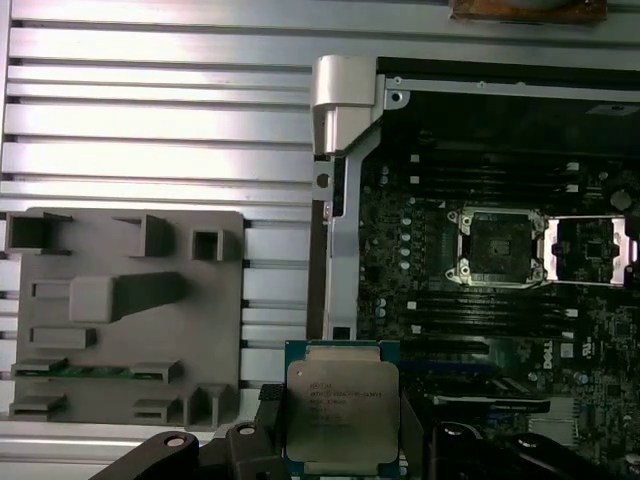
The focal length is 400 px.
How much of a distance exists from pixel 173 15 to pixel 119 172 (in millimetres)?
172

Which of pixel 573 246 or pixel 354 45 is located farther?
pixel 354 45

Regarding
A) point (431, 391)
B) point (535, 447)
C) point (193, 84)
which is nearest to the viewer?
point (535, 447)

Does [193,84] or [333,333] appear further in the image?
[193,84]

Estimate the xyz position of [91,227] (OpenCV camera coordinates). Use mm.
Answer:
(-225, -17, 392)

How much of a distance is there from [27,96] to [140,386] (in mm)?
319

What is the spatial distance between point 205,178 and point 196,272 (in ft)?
0.312

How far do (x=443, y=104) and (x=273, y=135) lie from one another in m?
0.194

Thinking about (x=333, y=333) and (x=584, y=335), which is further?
(x=584, y=335)

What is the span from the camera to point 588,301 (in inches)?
14.78

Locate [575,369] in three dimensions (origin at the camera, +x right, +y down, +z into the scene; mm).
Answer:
(245, 119, 373)

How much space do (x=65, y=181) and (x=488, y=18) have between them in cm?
46.5

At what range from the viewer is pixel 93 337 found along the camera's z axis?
0.385 metres

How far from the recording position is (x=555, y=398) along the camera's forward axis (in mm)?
371

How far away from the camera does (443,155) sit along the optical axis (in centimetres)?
37.8

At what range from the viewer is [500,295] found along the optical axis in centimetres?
37.4

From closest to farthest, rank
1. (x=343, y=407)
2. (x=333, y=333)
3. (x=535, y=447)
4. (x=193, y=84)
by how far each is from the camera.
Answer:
(x=535, y=447) < (x=343, y=407) < (x=333, y=333) < (x=193, y=84)

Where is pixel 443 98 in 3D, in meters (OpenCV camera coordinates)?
(0.078, -0.090, 0.244)

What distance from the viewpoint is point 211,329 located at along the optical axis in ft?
1.272

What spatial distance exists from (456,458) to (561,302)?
33.6cm

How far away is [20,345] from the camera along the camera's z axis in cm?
38.6

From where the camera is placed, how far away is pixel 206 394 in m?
0.373

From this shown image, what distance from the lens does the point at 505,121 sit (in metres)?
0.288
